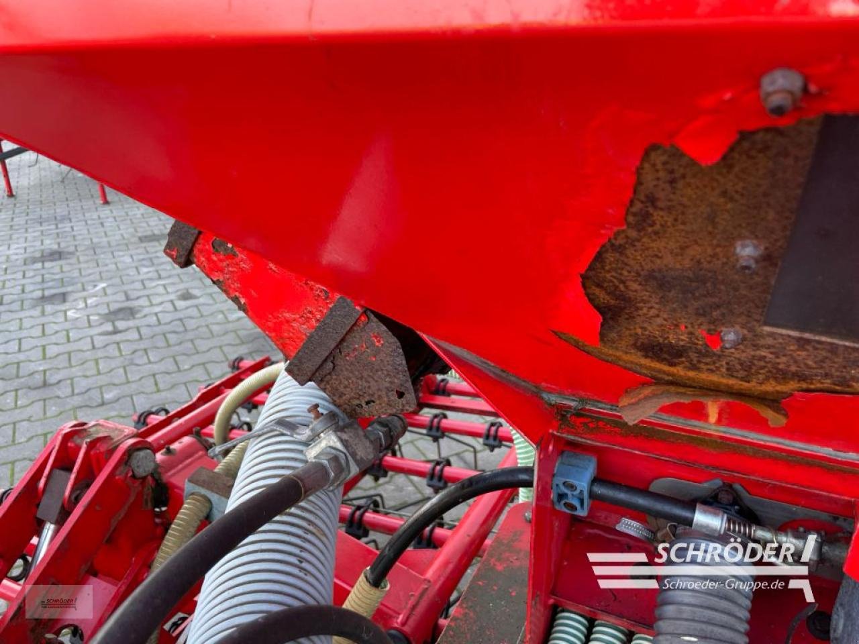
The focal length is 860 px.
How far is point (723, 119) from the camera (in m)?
0.467
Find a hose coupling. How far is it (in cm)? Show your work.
Pixel: (351, 444)
Edges: (305, 455), (405, 428)
Apparent span = sqrt((405 - 305)^2 + (455 - 428)^2) = 104 px
Physical span: about 10.3 cm
Distance from the camera = focal length * physical span / apparent span = 860 * 10.3 / 104 = 85.2 cm
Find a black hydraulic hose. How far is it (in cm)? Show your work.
Pixel: (504, 483)
Edges: (391, 537), (692, 503)
Apparent span = sqrt((692 - 391)^2 + (537 - 503)^2) = 303 px
Physical span: about 34.7 cm
Distance from the camera = focal length * physical span / apparent span = 860 * 34.7 / 303 = 98.5 cm
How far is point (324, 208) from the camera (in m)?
0.592
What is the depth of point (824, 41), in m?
0.430
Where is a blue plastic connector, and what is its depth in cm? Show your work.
Pixel: (573, 483)
Edges: (570, 514), (576, 453)
Apparent span = sqrt((576 - 570)^2 + (514 - 453)^2) = 61 px
Physical span: about 5.6 cm
Distance from the camera = focal length * physical span / apparent span = 860 * 5.6 / 61 = 79.0 cm
